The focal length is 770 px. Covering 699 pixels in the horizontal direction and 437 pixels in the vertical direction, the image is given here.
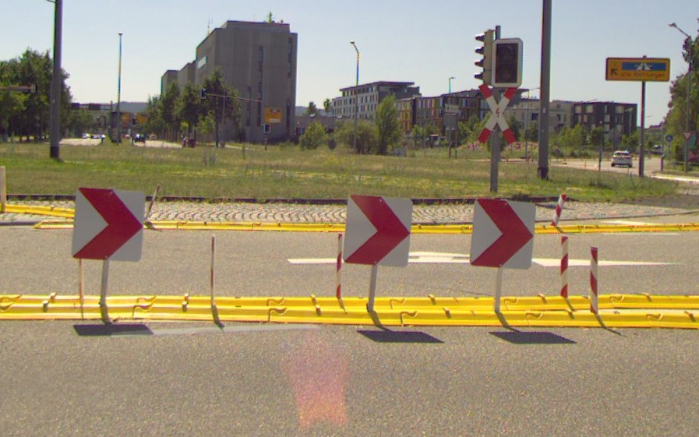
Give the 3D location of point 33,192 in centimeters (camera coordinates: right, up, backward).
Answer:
(-448, 36, -1063)

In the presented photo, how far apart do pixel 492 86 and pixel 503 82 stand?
0.80 ft

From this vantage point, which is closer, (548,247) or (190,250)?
(190,250)

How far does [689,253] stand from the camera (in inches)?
369

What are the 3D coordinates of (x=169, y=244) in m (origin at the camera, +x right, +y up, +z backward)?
(-1.37, -0.19, -5.80)

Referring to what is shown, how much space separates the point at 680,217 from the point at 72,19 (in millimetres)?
23221

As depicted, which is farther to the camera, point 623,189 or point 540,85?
point 623,189

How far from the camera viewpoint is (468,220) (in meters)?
11.1

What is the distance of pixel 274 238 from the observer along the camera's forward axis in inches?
345

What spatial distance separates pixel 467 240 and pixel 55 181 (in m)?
6.69

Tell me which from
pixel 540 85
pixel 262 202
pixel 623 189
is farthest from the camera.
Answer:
pixel 623 189

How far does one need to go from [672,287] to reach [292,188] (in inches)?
287

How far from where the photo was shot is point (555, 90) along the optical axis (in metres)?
24.5

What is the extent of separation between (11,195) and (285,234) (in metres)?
4.31

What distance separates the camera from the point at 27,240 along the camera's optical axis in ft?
26.0

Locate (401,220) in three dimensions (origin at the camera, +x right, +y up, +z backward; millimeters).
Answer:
(397, -10, -5983)

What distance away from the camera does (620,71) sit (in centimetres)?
2619

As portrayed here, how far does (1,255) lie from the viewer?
22.8ft

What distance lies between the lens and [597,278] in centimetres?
678

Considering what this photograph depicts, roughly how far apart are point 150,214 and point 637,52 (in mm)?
23796

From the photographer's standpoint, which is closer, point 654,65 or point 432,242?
point 432,242

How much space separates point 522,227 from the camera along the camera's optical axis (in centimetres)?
614

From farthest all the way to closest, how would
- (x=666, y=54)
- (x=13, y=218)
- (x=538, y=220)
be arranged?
(x=666, y=54), (x=13, y=218), (x=538, y=220)
